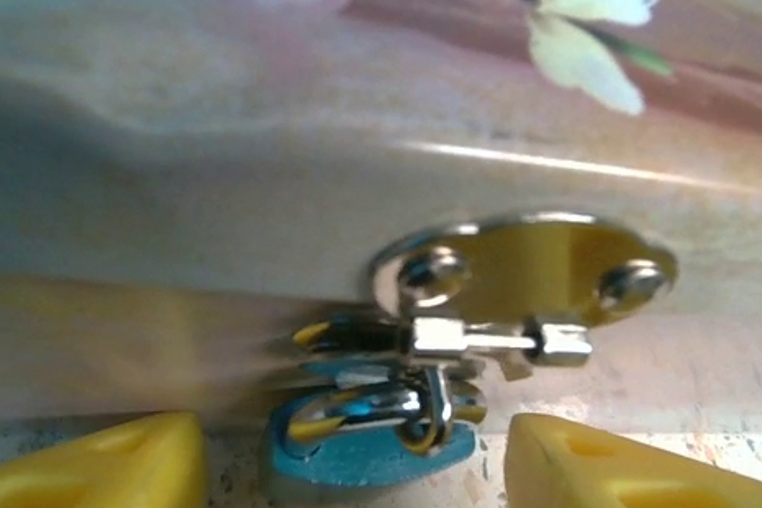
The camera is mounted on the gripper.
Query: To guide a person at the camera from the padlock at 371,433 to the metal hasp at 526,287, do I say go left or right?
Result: Right.
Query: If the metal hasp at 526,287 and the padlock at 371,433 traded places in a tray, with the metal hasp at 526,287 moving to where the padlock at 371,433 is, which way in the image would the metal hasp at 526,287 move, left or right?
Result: Left.
